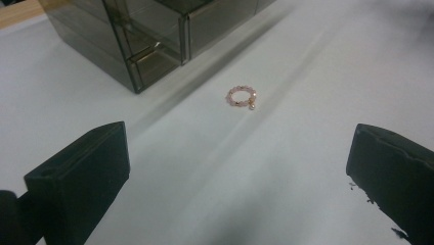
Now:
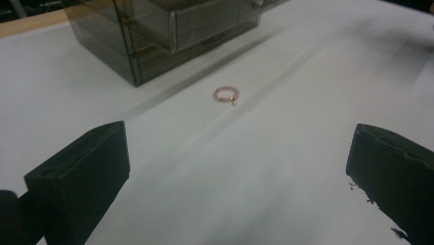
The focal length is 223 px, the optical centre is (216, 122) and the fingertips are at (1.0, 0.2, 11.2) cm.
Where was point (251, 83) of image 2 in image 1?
[267, 80]
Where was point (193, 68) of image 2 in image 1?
[200, 65]
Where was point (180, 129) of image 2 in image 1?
[195, 144]
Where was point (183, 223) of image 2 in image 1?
out of view
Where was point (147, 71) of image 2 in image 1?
[147, 73]
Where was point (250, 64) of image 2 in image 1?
[263, 56]
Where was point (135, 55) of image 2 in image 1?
[133, 59]
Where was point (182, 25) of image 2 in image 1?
[195, 27]
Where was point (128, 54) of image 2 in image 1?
[125, 58]
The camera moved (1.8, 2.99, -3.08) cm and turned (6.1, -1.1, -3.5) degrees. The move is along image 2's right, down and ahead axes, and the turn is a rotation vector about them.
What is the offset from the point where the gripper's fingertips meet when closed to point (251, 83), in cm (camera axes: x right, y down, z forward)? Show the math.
In image 1: (267, 80)
Lens distortion: small
Corrected for the turn = (267, 80) rotated by (-6.1, 1.1, 3.5) degrees = (273, 107)
Parallax in y = 107 - 83 = 24 px
Pixels from centre = 107 - 122 = -15 px
Depth = (focal length * move down - pixels from centre * move ahead) / parallax = (223 * 2.99 - (-15) * (-3.08)) / 24 = (666.77 - 46.2) / 24 = 620.57 / 24 = 25.9 cm
Right of the camera = (x - centre x) * depth / focal length = (251 - 216) * 25.9 / 223 = 4.1 cm
Down from the camera = (y - centre y) * depth / focal length = (83 - 122) * 25.9 / 223 = -4.5 cm
Offset = (right, down, depth) - fingertips = (4.1, -4.5, 25.9) - (1.0, 0.2, 11.2) = (3.1, -4.7, 14.7) cm
Between the fingers? no
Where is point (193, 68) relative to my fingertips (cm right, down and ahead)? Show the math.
In image 1: (200, 65)
Lens distortion: small
Corrected for the turn = (200, 65) rotated by (-6.1, 1.1, 3.5) degrees = (207, 89)
Parallax in y = 89 - 68 = 21 px
Pixels from centre = 89 - 122 = -33 px
Depth = (focal length * move down - pixels from centre * move ahead) / parallax = (223 * 2.99 - (-33) * (-3.08)) / 21 = (666.77 - 101.64) / 21 = 565.13 / 21 = 26.9 cm
Right of the camera = (x - centre x) * depth / focal length = (193 - 216) * 26.9 / 223 = -2.8 cm
Down from the camera = (y - centre y) * depth / focal length = (68 - 122) * 26.9 / 223 = -6.5 cm
Offset = (right, down, depth) - fingertips = (-2.8, -6.5, 26.9) - (1.0, 0.2, 11.2) = (-3.8, -6.7, 15.7) cm
Between the fingers? no
